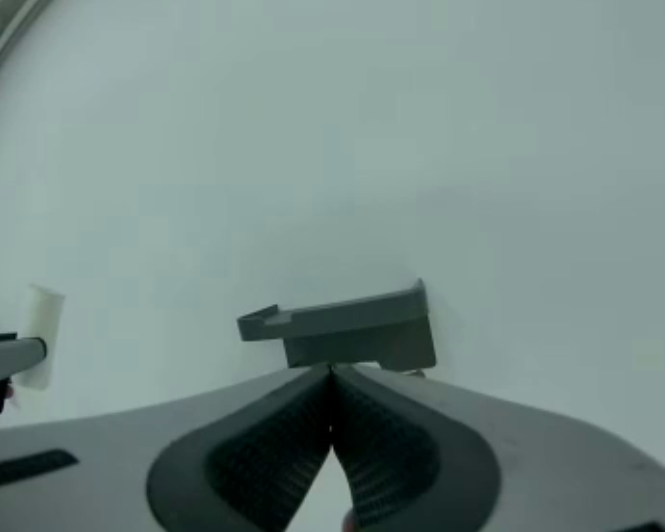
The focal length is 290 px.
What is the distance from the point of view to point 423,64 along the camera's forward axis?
29.5 cm

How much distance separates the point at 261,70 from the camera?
35.3 cm

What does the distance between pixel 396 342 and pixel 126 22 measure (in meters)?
0.86

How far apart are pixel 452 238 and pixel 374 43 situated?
26.8 cm

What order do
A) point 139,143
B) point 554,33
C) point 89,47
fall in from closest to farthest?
point 554,33 → point 139,143 → point 89,47

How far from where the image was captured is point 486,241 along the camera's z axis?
29.1cm

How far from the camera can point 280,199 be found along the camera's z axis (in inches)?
13.78

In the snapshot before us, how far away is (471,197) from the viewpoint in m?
0.29

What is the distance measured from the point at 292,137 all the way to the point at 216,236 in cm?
16.6

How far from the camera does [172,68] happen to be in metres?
0.40

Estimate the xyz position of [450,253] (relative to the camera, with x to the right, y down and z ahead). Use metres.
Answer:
(0.126, -0.011, 0.302)

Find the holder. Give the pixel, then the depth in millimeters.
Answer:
[344, 326], 238 millimeters

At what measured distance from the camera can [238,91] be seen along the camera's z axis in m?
0.36

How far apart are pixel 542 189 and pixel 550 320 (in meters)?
0.14

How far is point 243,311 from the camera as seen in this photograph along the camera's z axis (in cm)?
37.1

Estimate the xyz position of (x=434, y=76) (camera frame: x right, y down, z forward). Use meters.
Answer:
(0.126, -0.223, 0.292)

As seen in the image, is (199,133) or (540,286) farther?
(199,133)

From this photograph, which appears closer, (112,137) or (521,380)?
(521,380)
